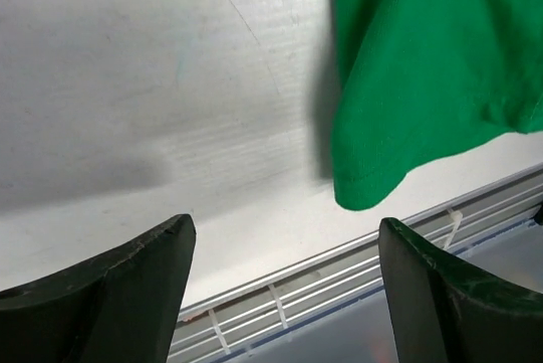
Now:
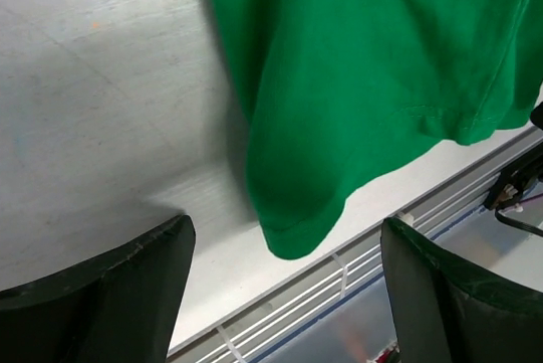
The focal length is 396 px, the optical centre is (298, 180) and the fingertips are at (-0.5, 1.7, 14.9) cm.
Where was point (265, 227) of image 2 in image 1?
[339, 177]
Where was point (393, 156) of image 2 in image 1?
[455, 139]
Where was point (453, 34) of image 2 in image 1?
[524, 25]
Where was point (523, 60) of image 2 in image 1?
out of view
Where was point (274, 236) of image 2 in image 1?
[345, 185]
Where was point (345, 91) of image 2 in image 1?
[423, 65]
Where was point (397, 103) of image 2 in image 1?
[465, 86]
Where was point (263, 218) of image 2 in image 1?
[337, 169]
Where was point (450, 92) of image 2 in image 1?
[515, 80]
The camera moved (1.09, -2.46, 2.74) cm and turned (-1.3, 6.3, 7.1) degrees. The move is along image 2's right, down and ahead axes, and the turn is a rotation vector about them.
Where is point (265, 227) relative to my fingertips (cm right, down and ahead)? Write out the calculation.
Same point in image 1: (339, 177)
Lens distortion: small
With the camera's turn undone = (339, 177) rotated by (1.3, -6.3, -7.1) degrees = (294, 166)
Shift in y = 166 - 227 = -61 px
Pixels from centre = 166 - 180 = -14 px
Depth = (focal length * move down - pixels from centre * move ahead) / shift = (396 * (-2.46) - (-14) * 2.74) / (-61) = (-974.16 - (-38.36)) / (-61) = -935.8 / (-61) = 15.3 cm
Right of the camera = (x - centre x) * depth / focal length = (265 - 298) * 15.3 / 396 = -1.3 cm
Down from the camera = (y - centre y) * depth / focal length = (227 - 180) * 15.3 / 396 = 1.8 cm
From the fingertips = (right, down, depth) - fingertips = (-1.3, 1.8, 15.3) - (-0.5, 1.7, 14.9) = (-0.8, 0.1, 0.4) cm
Is that point where the fingertips would close? yes
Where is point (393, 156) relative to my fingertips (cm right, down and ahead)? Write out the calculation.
Same point in image 1: (455, 139)
Lens distortion: small
With the camera's turn undone = (455, 139) rotated by (1.3, -6.3, -7.1) degrees = (401, 116)
Shift in y = 116 - 156 = -40 px
Pixels from centre = 116 - 180 = -64 px
Depth = (focal length * move down - pixels from centre * move ahead) / shift = (396 * (-2.46) - (-64) * 2.74) / (-40) = (-974.16 - (-175.36)) / (-40) = -798.8 / (-40) = 20.0 cm
Right of the camera = (x - centre x) * depth / focal length = (393 - 298) * 20.0 / 396 = 4.8 cm
Down from the camera = (y - centre y) * depth / focal length = (156 - 180) * 20.0 / 396 = -1.2 cm
From the fingertips = (right, down, depth) - fingertips = (4.8, -1.2, 20.0) - (-0.5, 1.7, 14.9) = (5.3, -2.9, 5.1) cm
Is that point where the fingertips would close? no
